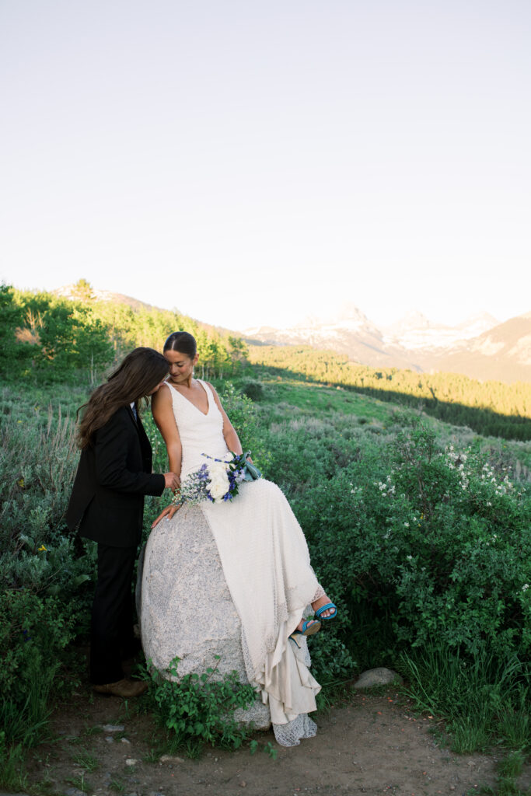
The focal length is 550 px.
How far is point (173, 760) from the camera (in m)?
3.656
